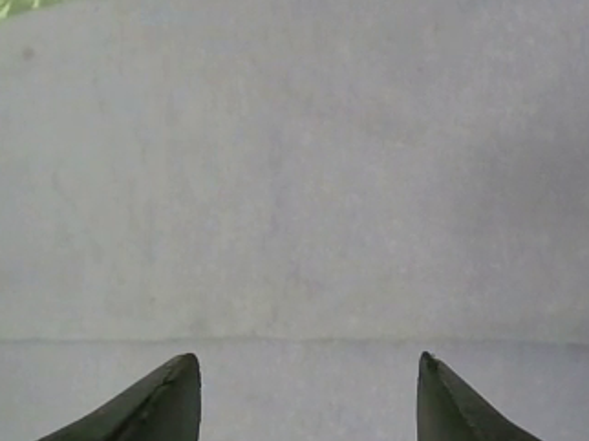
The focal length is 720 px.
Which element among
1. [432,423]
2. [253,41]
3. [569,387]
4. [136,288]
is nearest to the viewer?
[432,423]

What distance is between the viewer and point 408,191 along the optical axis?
0.225 m

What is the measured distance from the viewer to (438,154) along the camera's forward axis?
221mm

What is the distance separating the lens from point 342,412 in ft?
0.786

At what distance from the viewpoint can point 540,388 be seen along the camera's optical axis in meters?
0.209

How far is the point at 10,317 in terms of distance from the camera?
1.012 feet

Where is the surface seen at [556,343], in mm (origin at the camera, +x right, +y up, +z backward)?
(78, -36, -206)

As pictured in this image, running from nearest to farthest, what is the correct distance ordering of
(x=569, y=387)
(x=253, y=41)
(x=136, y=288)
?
(x=569, y=387) < (x=253, y=41) < (x=136, y=288)

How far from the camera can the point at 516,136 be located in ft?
0.687

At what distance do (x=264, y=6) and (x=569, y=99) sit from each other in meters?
0.104

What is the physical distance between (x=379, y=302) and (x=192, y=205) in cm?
7.8

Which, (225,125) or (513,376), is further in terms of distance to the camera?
(225,125)

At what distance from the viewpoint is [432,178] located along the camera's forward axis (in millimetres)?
222

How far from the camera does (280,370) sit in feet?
0.819

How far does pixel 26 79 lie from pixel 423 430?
23.0 centimetres

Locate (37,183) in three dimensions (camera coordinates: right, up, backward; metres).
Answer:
(-0.103, 0.014, -0.297)

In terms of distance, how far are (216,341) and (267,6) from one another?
0.385ft

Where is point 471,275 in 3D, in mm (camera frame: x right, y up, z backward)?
(54, -17, -217)

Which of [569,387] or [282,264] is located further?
[282,264]

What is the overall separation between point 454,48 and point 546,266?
70mm

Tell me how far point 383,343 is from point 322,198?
51 millimetres

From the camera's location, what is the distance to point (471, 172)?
216 millimetres

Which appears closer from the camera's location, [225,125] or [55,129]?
[225,125]
